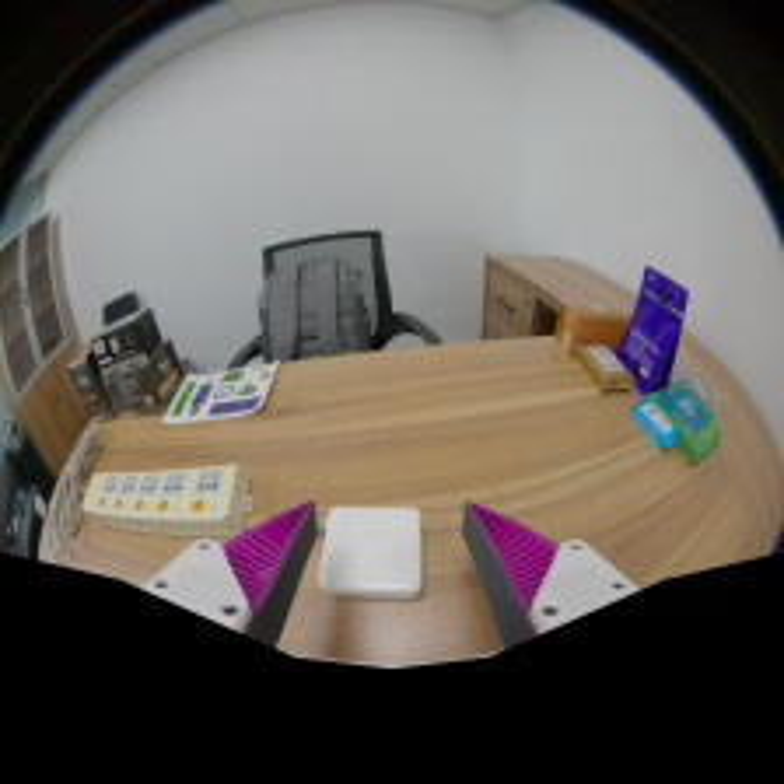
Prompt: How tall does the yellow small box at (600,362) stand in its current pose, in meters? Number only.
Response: 0.034

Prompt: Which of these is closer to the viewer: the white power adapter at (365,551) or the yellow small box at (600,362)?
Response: white power adapter

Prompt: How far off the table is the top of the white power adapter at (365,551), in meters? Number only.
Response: 0.026

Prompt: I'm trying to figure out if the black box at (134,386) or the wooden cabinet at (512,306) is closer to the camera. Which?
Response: black box

